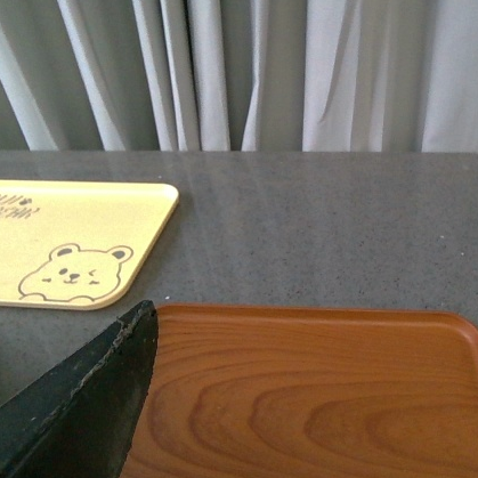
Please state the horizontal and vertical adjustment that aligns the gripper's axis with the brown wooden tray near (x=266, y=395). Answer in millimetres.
left by 41 millimetres; down by 227 millimetres

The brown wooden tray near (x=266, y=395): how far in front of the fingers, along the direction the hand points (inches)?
6.1 inches

